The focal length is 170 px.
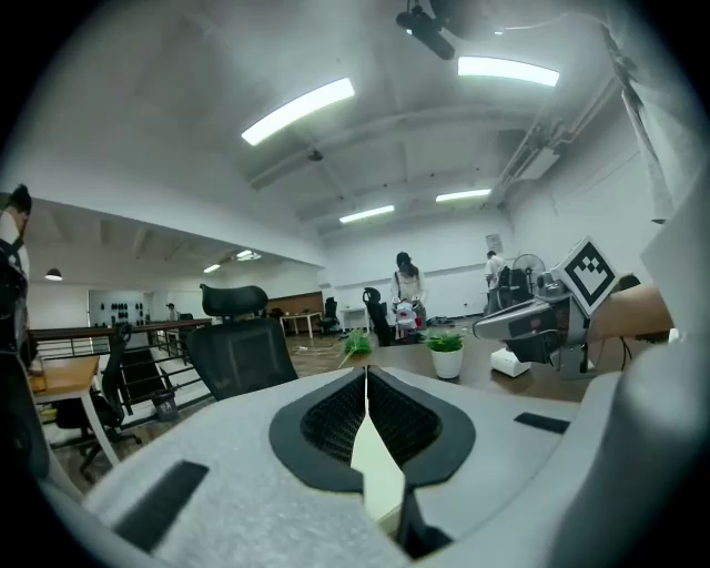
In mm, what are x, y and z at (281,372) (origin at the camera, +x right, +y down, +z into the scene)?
(-390, 434, 721)

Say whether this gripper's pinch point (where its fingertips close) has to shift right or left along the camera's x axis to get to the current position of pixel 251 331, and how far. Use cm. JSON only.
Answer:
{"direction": "left", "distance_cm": 51.9}

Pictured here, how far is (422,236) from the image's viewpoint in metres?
4.307

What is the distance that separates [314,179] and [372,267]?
8.770 ft

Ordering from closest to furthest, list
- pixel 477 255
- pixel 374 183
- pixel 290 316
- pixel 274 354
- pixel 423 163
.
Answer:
1. pixel 274 354
2. pixel 423 163
3. pixel 374 183
4. pixel 477 255
5. pixel 290 316

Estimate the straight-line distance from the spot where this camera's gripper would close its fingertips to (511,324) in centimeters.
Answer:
17.7

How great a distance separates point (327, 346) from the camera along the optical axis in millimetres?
3485

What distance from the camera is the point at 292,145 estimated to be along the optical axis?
2121 millimetres

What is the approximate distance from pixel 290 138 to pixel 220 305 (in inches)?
108.62

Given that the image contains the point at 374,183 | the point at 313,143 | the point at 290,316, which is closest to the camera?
the point at 313,143

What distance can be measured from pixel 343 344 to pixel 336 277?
6.853ft

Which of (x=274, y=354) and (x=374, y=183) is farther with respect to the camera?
(x=374, y=183)

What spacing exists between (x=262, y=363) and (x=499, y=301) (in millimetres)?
3494

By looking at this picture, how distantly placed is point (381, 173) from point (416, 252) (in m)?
2.222

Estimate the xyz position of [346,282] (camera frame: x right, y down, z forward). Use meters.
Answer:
(-0.415, -0.043, 4.849)

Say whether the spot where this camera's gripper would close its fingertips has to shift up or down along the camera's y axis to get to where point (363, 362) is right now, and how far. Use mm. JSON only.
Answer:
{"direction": "down", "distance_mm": 299}

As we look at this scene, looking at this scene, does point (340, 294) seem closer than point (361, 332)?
No

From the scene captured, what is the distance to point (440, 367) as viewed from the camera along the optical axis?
468mm

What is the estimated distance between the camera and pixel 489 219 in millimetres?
3819

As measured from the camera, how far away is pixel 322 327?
15.666 feet

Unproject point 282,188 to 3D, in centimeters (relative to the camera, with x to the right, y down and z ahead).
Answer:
(-159.9, -195.4, 295.7)

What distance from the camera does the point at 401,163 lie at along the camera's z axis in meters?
2.754

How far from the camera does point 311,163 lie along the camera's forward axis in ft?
7.763

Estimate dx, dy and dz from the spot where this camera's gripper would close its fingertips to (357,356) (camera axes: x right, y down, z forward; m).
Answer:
(-0.024, 0.308, 0.679)

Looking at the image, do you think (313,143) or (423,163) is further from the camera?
(423,163)

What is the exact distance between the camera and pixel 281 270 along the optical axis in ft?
17.159

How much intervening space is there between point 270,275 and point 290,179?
3.512m
